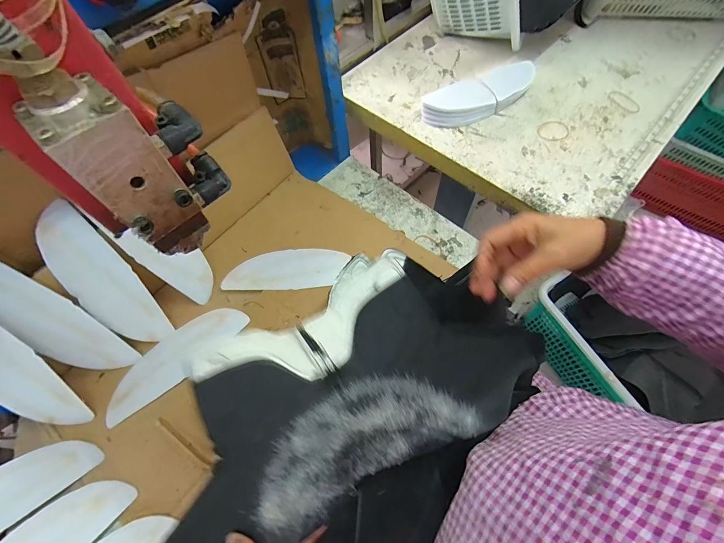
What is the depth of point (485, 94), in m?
0.545
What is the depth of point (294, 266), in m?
0.512
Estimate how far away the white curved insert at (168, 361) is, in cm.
45.0
